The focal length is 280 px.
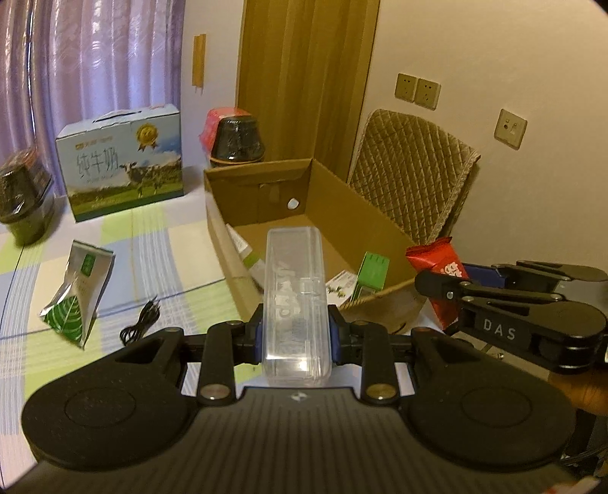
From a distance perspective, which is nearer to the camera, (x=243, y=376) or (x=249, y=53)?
(x=243, y=376)

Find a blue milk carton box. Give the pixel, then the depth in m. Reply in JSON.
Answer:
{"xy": [122, 167], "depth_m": 0.492}

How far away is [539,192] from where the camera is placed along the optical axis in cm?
54.5

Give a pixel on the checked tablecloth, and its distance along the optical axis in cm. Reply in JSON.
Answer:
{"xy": [160, 247], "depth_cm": 47.5}

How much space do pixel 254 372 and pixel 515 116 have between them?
0.83 meters

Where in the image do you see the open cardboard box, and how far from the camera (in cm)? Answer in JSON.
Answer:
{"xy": [342, 190], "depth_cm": 46.5}

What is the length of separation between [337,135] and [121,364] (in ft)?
3.46

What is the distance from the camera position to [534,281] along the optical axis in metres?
0.15

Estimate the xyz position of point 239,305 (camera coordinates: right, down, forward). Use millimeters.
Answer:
(-78, 83, 361)

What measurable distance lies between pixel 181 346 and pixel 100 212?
59.0cm

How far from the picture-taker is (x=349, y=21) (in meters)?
0.72

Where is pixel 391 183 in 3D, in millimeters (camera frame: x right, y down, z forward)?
(304, -192, 891)

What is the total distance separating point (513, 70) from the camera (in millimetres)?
485

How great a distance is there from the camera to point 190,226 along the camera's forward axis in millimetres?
533

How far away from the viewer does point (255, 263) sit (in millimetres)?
346

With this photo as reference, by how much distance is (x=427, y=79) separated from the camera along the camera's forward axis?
72.2 centimetres

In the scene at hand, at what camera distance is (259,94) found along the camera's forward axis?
74.0 centimetres

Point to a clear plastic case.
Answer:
[295,300]

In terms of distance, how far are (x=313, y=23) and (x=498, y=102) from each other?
22.98 inches

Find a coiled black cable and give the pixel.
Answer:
(139, 323)

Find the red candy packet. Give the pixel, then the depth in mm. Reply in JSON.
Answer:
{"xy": [434, 258], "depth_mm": 201}

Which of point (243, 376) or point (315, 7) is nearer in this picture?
point (243, 376)

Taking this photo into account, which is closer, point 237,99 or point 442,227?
point 237,99
